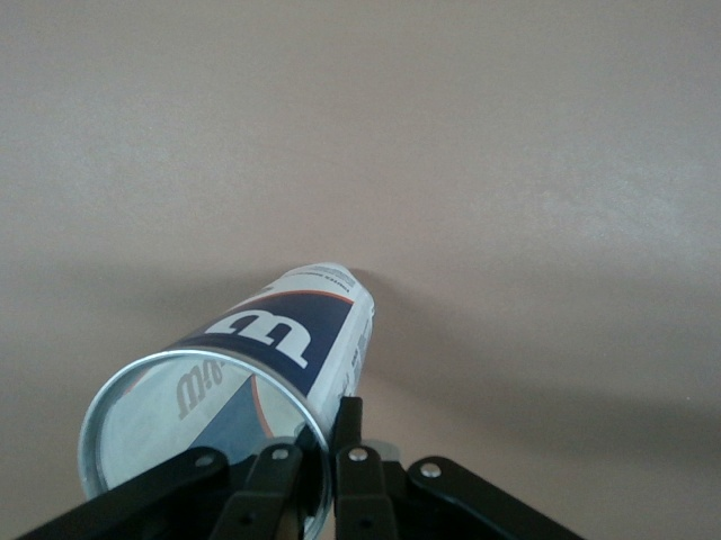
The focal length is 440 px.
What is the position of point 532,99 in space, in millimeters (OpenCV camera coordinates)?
(123, -129, 318)

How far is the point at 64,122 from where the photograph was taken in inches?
13.49

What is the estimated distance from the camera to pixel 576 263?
0.324 meters

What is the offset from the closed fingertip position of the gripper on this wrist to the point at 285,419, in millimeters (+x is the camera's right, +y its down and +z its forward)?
(-24, 1, 25)

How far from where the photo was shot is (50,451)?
0.365 metres

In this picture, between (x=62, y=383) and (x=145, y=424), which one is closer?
(x=145, y=424)

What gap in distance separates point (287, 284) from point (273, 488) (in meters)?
0.133

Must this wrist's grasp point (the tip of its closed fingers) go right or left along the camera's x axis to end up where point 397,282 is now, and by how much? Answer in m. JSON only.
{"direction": "right", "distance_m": 0.036}

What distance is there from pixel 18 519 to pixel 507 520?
45.6 centimetres

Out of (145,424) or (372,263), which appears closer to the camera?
(145,424)

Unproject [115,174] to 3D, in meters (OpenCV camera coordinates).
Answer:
(-0.197, -0.079, 0.343)

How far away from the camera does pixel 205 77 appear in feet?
1.090

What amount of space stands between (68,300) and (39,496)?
171 millimetres

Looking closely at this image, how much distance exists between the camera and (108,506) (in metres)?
0.095

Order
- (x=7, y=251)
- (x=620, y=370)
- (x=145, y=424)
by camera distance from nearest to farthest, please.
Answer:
(x=145, y=424) < (x=620, y=370) < (x=7, y=251)

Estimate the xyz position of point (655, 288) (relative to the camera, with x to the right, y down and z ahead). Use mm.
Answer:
(216, 10, 322)

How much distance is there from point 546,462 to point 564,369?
0.075 meters

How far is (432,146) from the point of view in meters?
0.325

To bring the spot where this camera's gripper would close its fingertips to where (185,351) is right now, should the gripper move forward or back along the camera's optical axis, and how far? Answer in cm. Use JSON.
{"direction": "back", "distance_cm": 2.7}

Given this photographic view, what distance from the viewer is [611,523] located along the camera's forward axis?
33.7 centimetres

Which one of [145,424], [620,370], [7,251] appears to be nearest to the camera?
[145,424]

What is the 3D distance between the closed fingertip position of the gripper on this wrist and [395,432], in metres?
0.193

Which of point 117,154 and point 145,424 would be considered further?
point 117,154

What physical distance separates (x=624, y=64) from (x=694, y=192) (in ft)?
0.348

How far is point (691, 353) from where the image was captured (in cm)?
32.3

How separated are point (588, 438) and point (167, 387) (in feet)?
1.020

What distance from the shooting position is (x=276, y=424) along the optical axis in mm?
189
